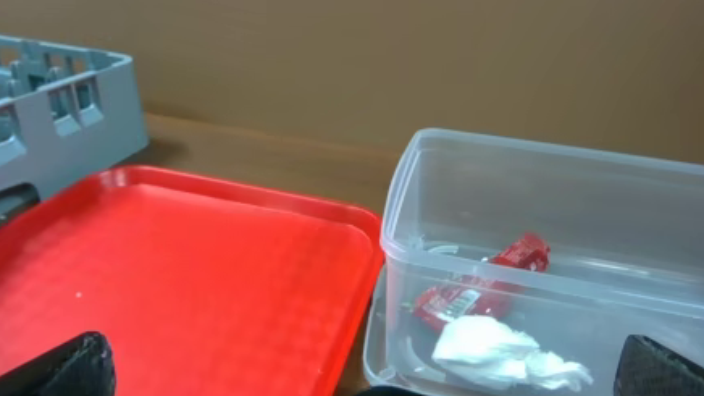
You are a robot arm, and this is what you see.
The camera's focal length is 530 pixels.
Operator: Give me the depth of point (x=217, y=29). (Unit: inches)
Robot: approximately 24.8 inches
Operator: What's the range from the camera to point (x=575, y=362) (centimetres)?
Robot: approximately 28.4 centimetres
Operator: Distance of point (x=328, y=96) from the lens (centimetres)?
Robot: approximately 63.2 centimetres
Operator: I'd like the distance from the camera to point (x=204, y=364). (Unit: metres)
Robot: approximately 0.331 metres
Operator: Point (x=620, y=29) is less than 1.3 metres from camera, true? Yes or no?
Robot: yes
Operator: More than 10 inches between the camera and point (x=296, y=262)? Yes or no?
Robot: yes
